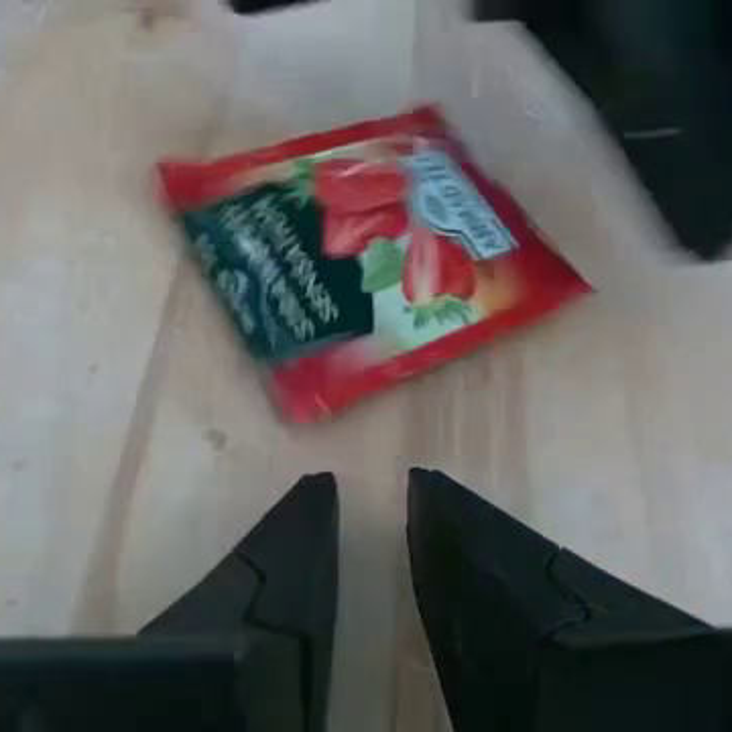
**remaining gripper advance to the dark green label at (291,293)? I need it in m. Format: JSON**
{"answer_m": 0.022}

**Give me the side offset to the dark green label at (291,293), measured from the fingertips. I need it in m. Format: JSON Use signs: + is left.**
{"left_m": 0.013}

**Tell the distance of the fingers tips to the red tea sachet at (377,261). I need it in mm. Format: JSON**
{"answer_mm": 45}

